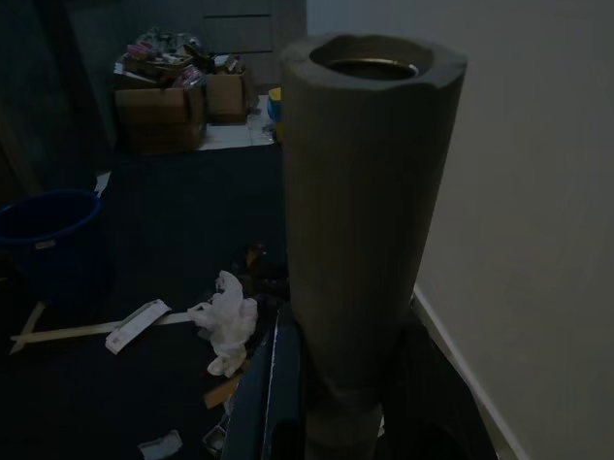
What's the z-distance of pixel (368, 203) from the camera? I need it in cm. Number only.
6.0
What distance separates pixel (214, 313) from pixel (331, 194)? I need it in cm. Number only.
82.4
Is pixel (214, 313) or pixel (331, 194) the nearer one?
pixel (331, 194)
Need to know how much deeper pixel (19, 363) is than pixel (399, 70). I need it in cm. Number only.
75.3
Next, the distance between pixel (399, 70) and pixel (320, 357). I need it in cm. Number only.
5.6
